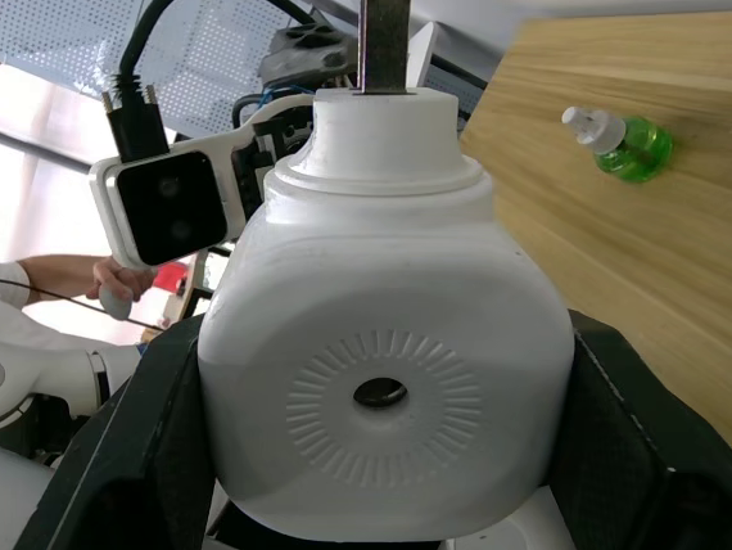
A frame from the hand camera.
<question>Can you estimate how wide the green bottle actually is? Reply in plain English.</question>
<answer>To fit around the green bottle, the fingers should spread 40 millimeters.</answer>
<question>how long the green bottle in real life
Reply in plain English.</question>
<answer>The longest measurement of the green bottle is around 80 millimeters.</answer>
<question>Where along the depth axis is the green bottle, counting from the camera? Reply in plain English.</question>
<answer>Looking through the camera, the green bottle is about 362 millimeters away.</answer>
